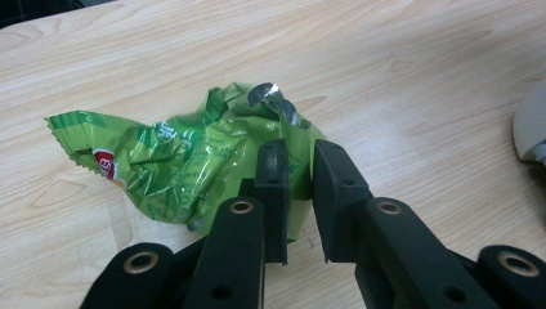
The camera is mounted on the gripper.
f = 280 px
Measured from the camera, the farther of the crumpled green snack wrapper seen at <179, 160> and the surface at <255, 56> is the surface at <255, 56>.
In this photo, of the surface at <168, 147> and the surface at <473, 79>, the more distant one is the surface at <473, 79>.
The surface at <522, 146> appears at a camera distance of 0.174 meters.
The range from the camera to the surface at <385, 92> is 0.210 meters.
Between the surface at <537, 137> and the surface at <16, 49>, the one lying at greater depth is the surface at <16, 49>.
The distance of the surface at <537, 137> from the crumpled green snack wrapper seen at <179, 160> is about 0.201 meters.
